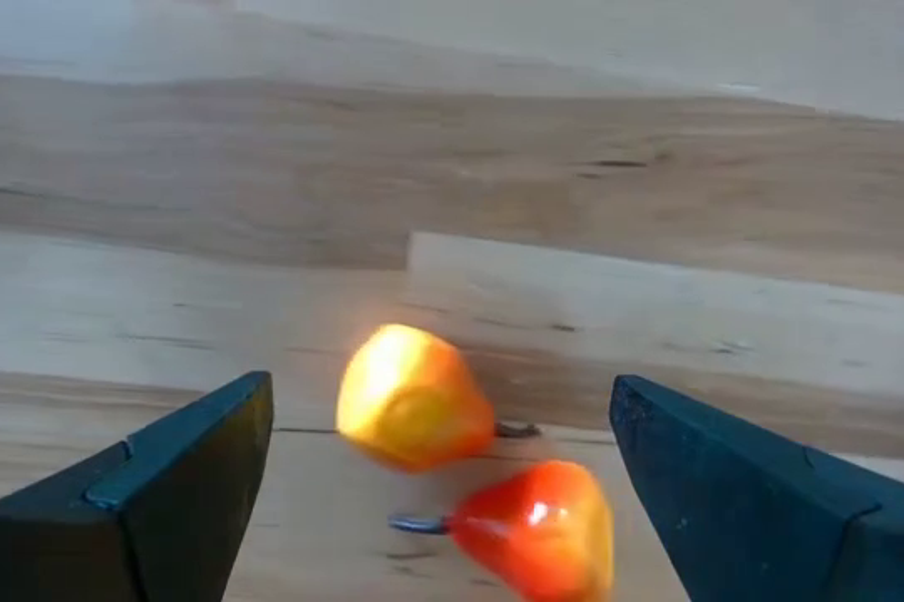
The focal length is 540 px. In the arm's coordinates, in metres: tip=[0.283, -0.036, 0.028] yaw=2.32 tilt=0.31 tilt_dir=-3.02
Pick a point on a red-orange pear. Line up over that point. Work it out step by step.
Red-orange pear: at (538, 530)
Spot straight below the gripper: (439, 399)
Gap right in the image ≈ 0.020 m
Gap up in the image ≈ -0.027 m
Image right, in the arm's axes = (cos(yaw), sin(yaw)) = (cos(2.32), sin(2.32)) = (-0.681, 0.732)
Image up, in the arm's axes = (-sin(yaw), cos(yaw)) = (-0.732, -0.681)
Move = gap right × image right + gap up × image up = 0.020 × (-0.681, 0.732) + (-0.027) × (-0.732, -0.681) = (0.006, 0.033) m
Target = tip + move = (0.283, -0.036) + (0.006, 0.033) = (0.289, -0.003) m
Length of the move = √(0.006² + 0.033²) = 0.034 m
Lined up already (within 0.02 m)? 0.034 ≥ 0.02, so no
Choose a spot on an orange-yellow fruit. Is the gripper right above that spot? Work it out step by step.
Orange-yellow fruit: at (412, 398)
Spot straight below the gripper: (439, 399)
Gap right in the image ≈ -0.006 m
Gap up in the image ≈ 0.002 m
Image right, in the arm's axes = (cos(yaw), sin(yaw)) = (cos(2.32), sin(2.32)) = (-0.681, 0.732)
Image up, in the arm's axes = (-sin(yaw), cos(yaw)) = (-0.732, -0.681)
Move = gap right × image right + gap up × image up = -0.006 × (-0.681, 0.732) + 0.002 × (-0.732, -0.681) = (0.003, -0.006) m
Target = tip + move = (0.283, -0.036) + (0.003, -0.006) = (0.286, -0.042) m
Length of the move = √(0.003² + (-0.006)²) = 0.007 m
Lined up (within 0.02 m)? 0.007 < 0.02, so yes
